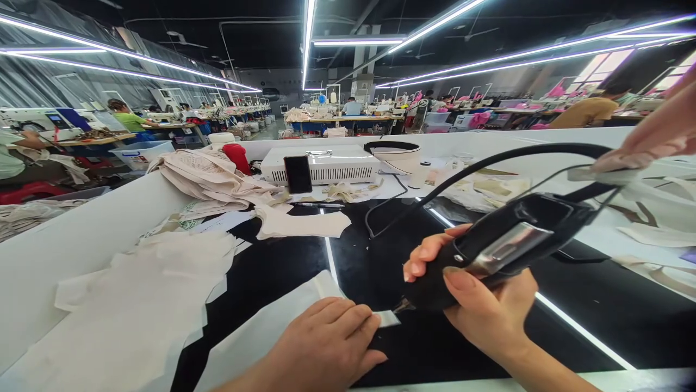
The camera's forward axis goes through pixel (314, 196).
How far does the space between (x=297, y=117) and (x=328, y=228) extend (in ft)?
9.998

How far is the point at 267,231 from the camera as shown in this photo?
14.12 inches

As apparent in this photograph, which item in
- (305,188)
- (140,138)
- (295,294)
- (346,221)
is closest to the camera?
(295,294)

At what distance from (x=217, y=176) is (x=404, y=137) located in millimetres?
720

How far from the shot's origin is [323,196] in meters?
0.539

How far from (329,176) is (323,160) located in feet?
0.246

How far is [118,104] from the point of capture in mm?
2089

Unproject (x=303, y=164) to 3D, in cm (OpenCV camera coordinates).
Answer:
(-3.3, -13.1, 52.7)

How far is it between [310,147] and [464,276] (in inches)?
28.21

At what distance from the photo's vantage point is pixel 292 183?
54.9 cm

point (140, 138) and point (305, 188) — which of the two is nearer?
point (305, 188)

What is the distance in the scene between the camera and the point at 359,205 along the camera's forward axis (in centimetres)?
49.6

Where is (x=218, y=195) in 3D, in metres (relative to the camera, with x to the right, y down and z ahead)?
(-0.277, -0.001, 0.486)

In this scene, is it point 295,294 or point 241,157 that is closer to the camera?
point 295,294

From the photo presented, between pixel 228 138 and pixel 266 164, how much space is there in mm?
276

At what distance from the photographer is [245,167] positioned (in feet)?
2.108

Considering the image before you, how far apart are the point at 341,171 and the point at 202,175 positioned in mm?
414

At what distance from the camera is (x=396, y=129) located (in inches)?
129.30

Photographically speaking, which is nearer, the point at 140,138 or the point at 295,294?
the point at 295,294

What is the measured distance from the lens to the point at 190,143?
3416mm

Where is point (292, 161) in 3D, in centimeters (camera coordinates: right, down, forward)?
(-6.8, -14.2, 51.9)

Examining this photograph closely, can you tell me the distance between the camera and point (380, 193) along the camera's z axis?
0.534 meters

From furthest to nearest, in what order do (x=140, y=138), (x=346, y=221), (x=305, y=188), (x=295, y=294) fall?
(x=140, y=138), (x=305, y=188), (x=346, y=221), (x=295, y=294)
